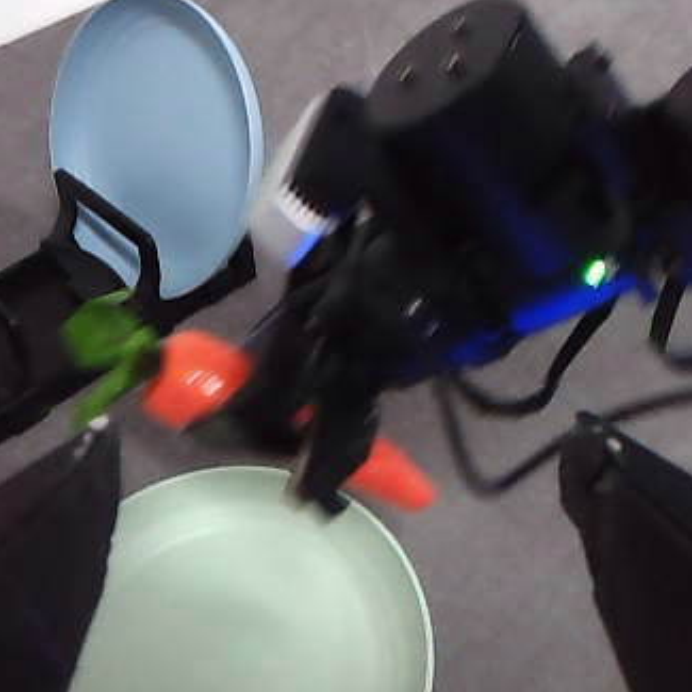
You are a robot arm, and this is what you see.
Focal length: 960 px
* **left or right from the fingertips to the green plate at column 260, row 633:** left
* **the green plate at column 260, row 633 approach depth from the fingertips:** 28 centimetres
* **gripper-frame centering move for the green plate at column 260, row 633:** left: 4 centimetres; down: 28 centimetres
